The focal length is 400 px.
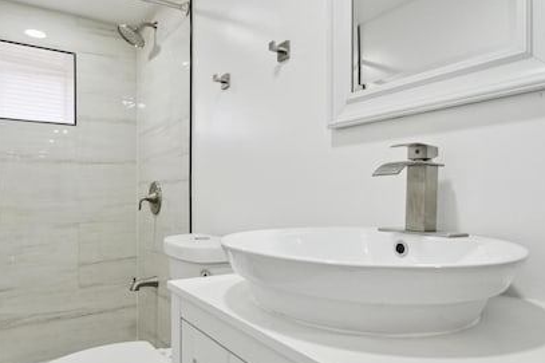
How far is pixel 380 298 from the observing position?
0.51 m

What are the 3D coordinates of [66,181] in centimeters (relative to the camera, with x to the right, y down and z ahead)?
(-129, 0, 241)

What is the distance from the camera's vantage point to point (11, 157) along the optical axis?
7.36ft

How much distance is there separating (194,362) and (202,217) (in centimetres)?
113

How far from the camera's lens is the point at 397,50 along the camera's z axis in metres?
1.02

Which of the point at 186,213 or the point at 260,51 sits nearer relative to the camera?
the point at 260,51

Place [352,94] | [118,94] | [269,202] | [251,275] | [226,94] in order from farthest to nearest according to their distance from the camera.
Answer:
[118,94], [226,94], [269,202], [352,94], [251,275]

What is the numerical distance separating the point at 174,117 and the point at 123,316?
54.2 inches

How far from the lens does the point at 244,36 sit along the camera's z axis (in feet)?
5.26

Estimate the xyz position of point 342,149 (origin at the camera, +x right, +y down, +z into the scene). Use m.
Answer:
(0.19, -0.09, 1.14)

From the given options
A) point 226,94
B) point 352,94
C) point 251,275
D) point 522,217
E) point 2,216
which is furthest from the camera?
point 2,216

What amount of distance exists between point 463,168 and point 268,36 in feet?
2.89

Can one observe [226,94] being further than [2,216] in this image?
No

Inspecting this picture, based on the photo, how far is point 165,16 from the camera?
7.62 ft

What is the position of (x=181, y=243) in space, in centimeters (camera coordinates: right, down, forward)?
(-35, 24, 150)

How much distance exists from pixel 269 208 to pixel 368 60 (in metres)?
0.59

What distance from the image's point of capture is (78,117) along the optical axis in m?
2.47

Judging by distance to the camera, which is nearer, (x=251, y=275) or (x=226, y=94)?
(x=251, y=275)

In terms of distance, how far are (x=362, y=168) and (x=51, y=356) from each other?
2268 millimetres

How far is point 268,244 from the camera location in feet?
2.77

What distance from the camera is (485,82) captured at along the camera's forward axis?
0.82 metres

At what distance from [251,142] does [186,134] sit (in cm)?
62

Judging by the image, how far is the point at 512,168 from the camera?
0.80 m
